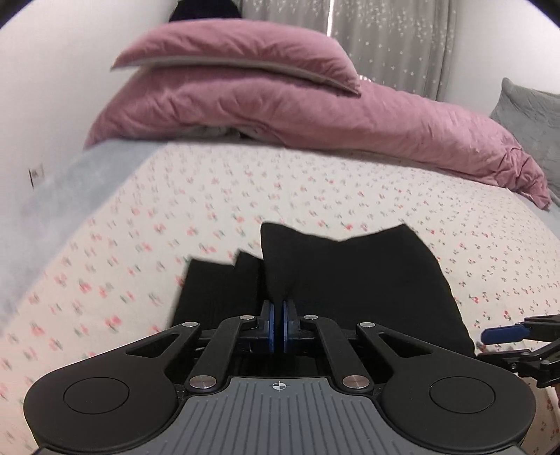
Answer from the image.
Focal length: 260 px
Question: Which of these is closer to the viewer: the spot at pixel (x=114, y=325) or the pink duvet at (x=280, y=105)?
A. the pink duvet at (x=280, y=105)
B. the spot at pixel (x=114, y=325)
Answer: B

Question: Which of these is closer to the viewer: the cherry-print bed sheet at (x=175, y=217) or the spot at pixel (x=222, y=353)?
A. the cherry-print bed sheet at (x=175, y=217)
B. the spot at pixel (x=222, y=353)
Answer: B

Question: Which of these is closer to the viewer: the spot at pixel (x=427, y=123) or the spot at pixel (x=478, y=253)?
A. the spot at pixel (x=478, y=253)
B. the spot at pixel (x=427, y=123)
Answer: A

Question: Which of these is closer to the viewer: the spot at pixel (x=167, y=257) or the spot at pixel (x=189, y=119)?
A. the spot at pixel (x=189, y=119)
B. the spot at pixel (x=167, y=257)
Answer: B

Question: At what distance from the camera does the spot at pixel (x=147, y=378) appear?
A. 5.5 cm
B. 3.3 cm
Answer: A

